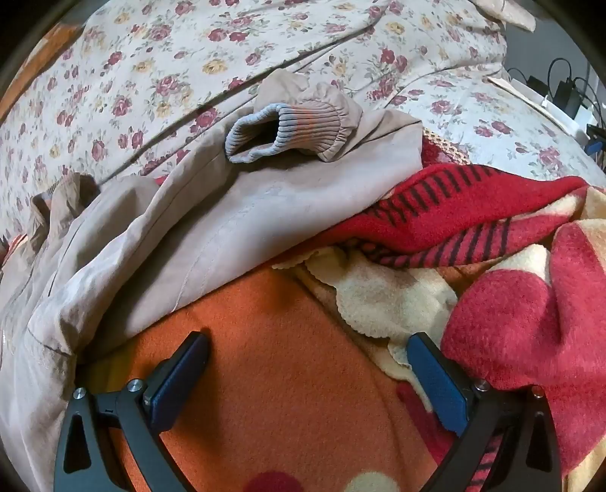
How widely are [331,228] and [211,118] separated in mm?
186

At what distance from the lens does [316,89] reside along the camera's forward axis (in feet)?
0.43

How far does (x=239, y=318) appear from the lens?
11.1cm

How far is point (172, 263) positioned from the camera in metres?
0.10

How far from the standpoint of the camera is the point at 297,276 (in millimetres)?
126

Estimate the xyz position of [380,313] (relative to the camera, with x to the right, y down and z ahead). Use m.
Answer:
(0.037, 0.022, 0.110)

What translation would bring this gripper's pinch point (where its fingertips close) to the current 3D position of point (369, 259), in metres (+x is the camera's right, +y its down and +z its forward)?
(0.035, -0.042, 0.000)

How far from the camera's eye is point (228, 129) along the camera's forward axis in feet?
0.45

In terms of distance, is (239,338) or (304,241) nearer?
(239,338)

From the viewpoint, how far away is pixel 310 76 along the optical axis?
0.18 metres

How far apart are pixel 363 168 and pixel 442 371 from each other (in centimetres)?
12.2

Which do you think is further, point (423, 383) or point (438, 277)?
point (438, 277)

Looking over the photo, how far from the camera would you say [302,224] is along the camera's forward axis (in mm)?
117

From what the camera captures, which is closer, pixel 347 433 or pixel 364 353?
pixel 347 433

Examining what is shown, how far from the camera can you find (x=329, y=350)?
0.10 metres

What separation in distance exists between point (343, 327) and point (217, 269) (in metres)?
0.07

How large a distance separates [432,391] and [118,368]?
0.15m

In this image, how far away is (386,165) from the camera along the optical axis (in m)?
0.13

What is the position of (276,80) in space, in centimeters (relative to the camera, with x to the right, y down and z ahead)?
(-2.5, -16.1, 15.0)

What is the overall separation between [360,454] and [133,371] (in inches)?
4.41

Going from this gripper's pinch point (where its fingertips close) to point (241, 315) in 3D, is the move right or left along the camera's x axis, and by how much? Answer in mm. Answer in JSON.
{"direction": "left", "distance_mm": 33}

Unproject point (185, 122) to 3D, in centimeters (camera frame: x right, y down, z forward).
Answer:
(-12.6, -15.4, 18.6)

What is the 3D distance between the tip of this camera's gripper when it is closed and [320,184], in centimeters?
8.6

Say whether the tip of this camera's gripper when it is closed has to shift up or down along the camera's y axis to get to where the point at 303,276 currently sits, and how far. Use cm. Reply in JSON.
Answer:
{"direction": "up", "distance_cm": 3.2}

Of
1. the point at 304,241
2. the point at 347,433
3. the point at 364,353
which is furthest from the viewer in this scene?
the point at 304,241

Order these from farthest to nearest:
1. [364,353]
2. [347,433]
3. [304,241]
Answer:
1. [304,241]
2. [364,353]
3. [347,433]

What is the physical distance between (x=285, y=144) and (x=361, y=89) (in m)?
0.17
